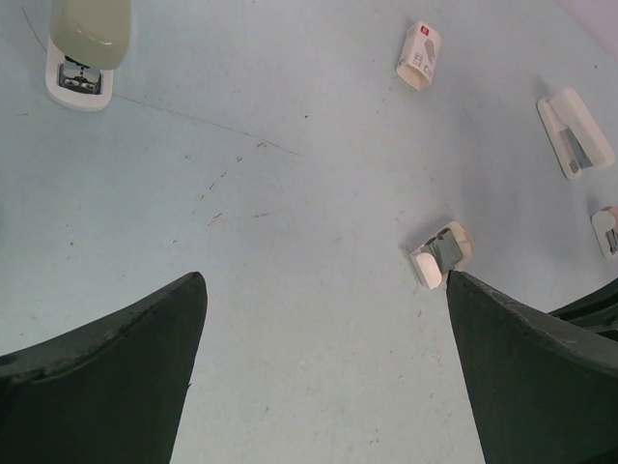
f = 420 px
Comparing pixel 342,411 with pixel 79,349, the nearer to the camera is pixel 79,349.
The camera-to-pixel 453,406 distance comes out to thirty-two centimetres.
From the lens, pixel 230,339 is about twenty-four centimetres away.
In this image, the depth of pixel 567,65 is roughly fifty-five centimetres.
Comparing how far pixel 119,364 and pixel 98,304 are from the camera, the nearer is pixel 119,364.
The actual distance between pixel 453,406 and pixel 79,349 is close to thirty-one centimetres.
